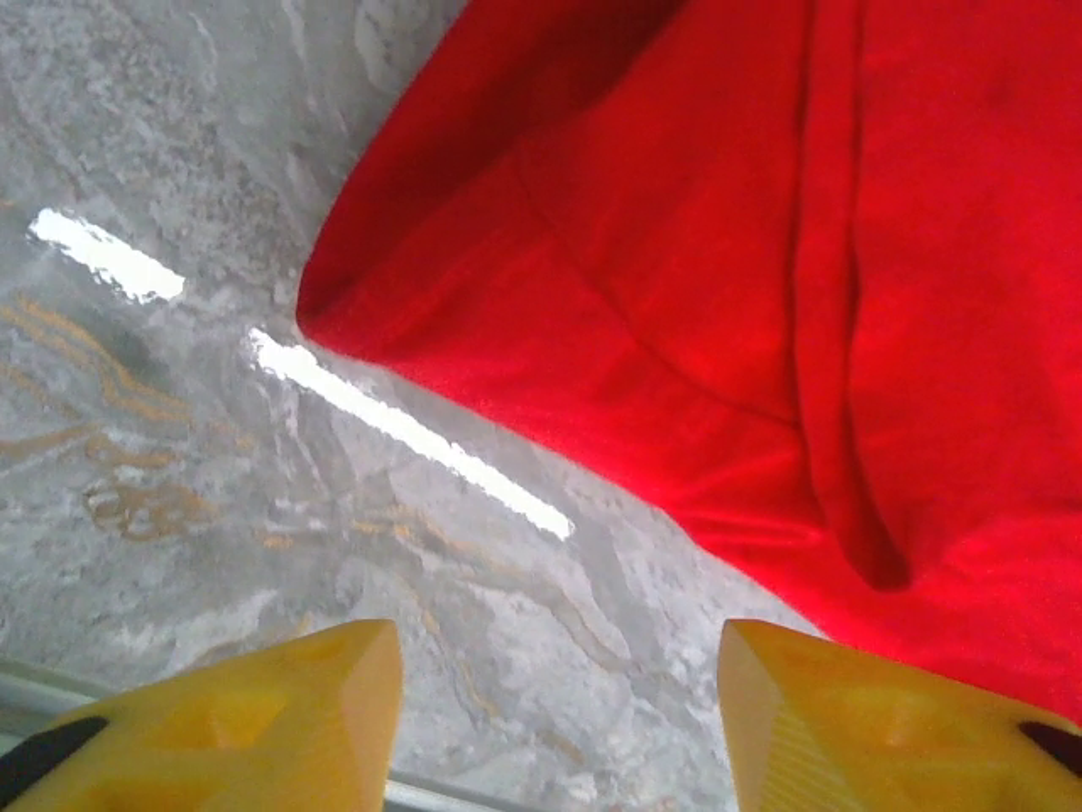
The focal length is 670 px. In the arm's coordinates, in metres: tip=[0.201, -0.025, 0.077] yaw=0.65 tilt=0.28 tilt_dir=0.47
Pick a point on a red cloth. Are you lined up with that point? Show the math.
Red cloth: pixel (746, 252)
Going straight down, the gripper lands at: (476, 422)
Gap right in the picture ≈ 0.055 m
Gap up in the picture ≈ 0.039 m
Picture right, in the arm's axes = (cos(yaw), sin(yaw)) = (cos(0.65), sin(0.65)) = (0.796, 0.605)
Picture up, in the arm's axes = (-sin(yaw), cos(yaw)) = (-0.605, 0.796)
Move = gap right × picture right + gap up × picture up = 0.055 × (0.796, 0.605) + 0.039 × (-0.605, 0.796) = (0.020, 0.064) m
Goal = tip + move = (0.201, -0.025) + (0.020, 0.064) = (0.221, 0.039) m
Length of the move = √(0.020² + 0.064²) = 0.067 m
Lined up (within 0.02 m)? 0.067 ≥ 0.02, so no
